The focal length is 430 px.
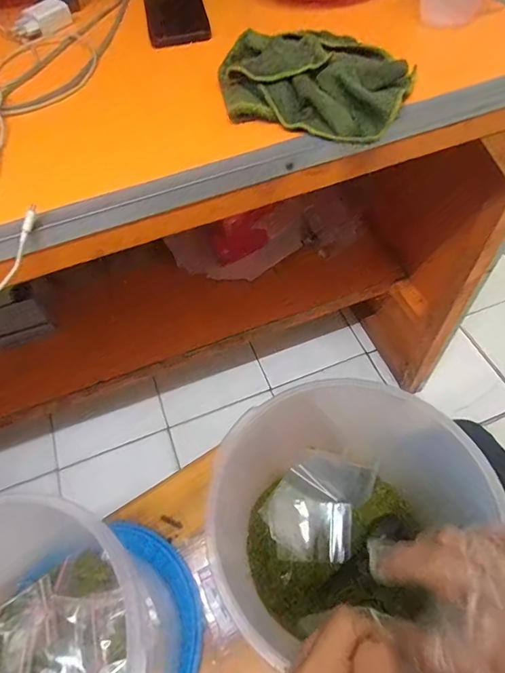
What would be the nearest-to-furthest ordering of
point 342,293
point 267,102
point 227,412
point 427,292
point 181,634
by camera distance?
point 267,102
point 181,634
point 427,292
point 342,293
point 227,412

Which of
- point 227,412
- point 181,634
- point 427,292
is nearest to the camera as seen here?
point 181,634

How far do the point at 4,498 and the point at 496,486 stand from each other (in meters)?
1.191

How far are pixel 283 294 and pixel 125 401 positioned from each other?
1.726 ft

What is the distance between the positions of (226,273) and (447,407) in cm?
77.4

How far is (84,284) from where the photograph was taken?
1.036 meters

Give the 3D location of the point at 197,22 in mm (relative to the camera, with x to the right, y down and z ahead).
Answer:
(-74, -420, 572)

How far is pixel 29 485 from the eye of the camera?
46.16 inches

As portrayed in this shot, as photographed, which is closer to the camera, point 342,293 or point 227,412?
point 342,293

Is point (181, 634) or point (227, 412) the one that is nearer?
point (181, 634)

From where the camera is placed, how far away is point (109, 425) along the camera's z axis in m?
1.172

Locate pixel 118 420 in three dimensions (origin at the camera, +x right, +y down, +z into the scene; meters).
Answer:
(-0.367, 0.230, 1.175)

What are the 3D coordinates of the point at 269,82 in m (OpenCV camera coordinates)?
(0.017, -0.260, 0.438)

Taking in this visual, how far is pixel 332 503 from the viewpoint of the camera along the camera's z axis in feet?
1.880

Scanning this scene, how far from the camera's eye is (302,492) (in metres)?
0.574

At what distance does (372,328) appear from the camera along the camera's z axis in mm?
1280

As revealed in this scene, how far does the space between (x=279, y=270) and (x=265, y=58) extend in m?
0.631

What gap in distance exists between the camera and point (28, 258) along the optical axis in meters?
0.399

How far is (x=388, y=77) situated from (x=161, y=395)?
3.135ft

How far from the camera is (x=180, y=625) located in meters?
0.535

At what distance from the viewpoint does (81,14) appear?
60.5 cm

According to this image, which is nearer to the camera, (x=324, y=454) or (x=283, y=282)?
(x=324, y=454)

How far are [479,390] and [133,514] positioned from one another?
1017 mm
